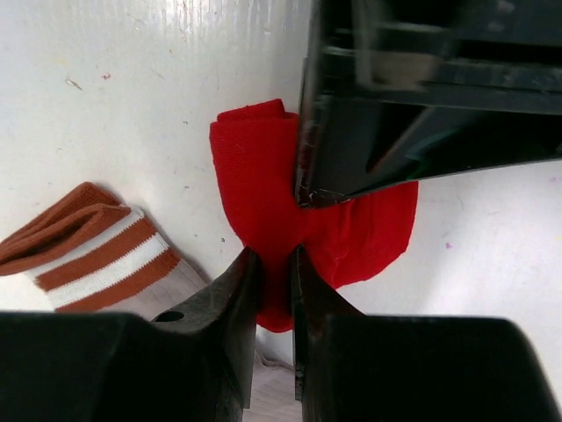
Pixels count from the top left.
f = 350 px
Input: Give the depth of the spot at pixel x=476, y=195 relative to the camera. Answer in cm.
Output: 16.1 cm, roughly.
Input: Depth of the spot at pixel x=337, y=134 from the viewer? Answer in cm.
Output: The camera is 9.2 cm from the spot at pixel x=337, y=134.
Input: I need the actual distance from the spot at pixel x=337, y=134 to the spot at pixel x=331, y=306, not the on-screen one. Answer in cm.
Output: They're about 4.4 cm apart.
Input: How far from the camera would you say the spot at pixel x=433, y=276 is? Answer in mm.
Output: Roughly 178 mm from the viewpoint.
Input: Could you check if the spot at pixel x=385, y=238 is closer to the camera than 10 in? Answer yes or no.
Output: Yes
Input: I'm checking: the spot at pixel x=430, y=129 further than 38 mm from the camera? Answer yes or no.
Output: Yes
